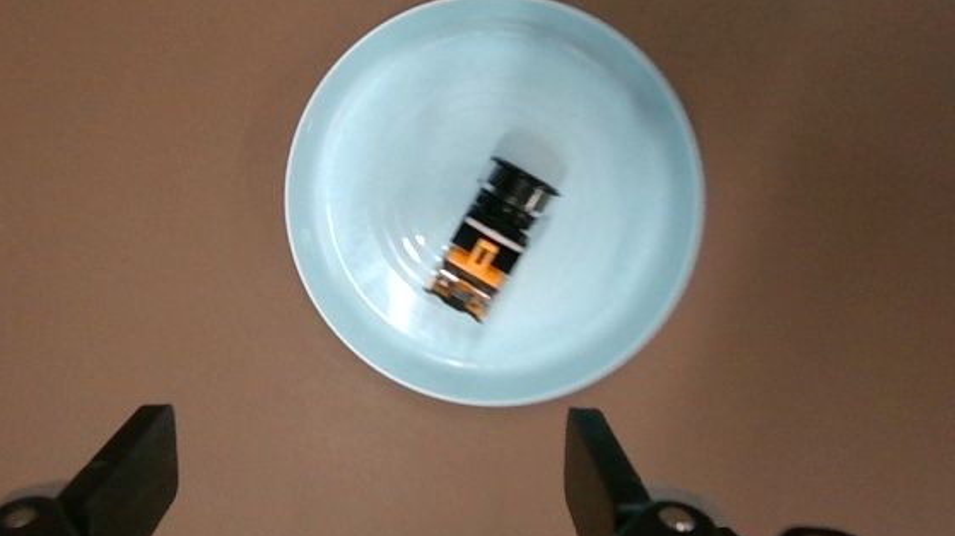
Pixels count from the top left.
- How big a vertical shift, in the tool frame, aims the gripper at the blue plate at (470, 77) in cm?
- Go 10.3 cm up.
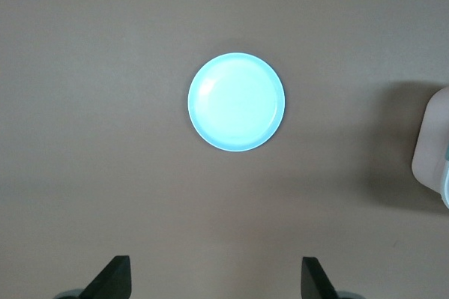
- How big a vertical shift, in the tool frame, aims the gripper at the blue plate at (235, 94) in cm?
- Go 16.0 cm up.
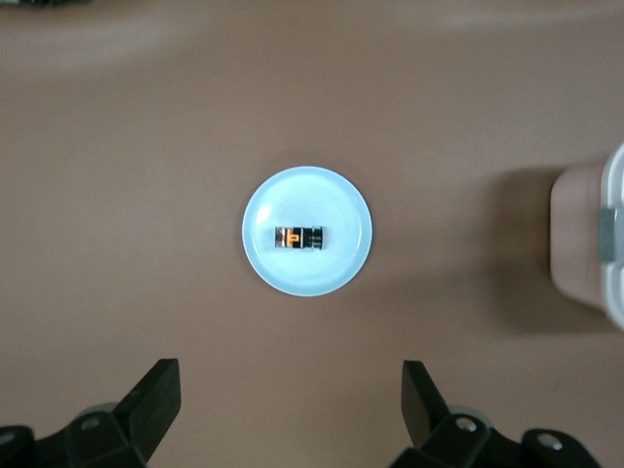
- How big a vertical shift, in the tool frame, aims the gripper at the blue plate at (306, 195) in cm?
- Go 9.0 cm up.
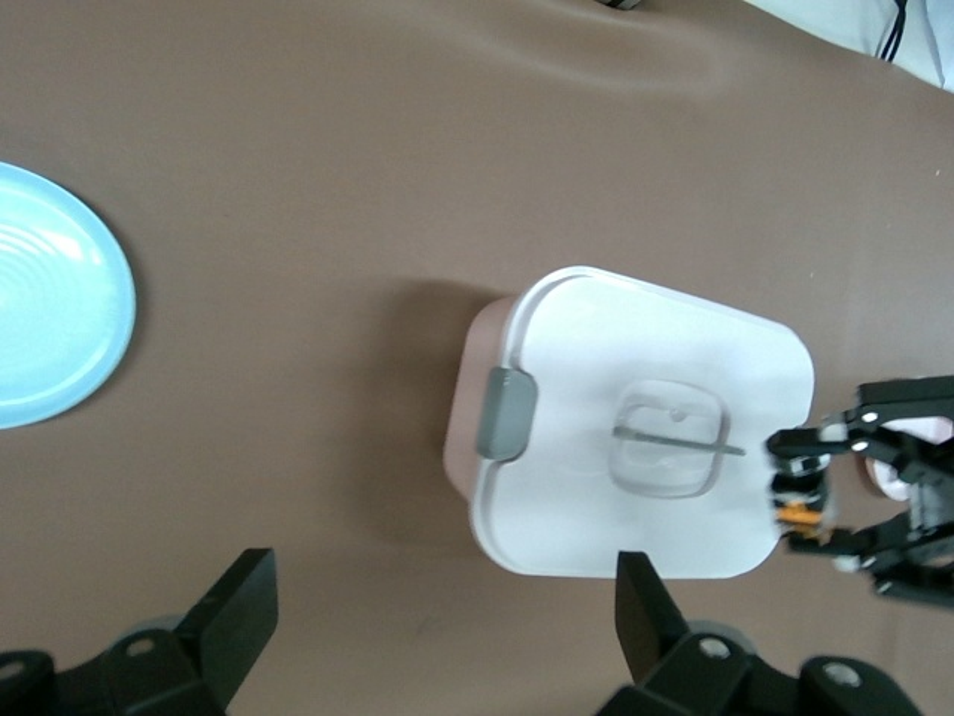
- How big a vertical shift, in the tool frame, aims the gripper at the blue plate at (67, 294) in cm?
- Go 9.1 cm up.
